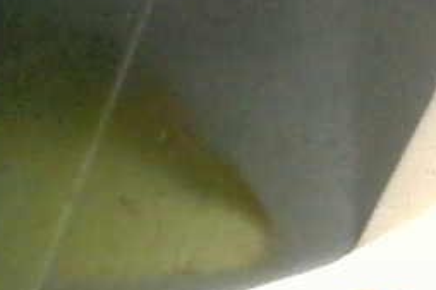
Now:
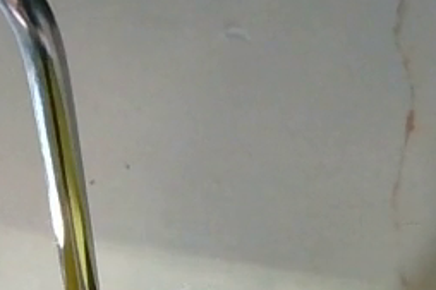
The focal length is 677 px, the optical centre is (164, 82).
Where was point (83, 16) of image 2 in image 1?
hidden
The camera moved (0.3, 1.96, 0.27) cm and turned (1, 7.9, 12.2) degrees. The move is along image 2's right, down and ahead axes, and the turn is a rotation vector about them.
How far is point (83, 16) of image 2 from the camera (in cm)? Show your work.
Match in image 1: hidden, so can't triangulate
Depth by eye ≈ 12.8 cm
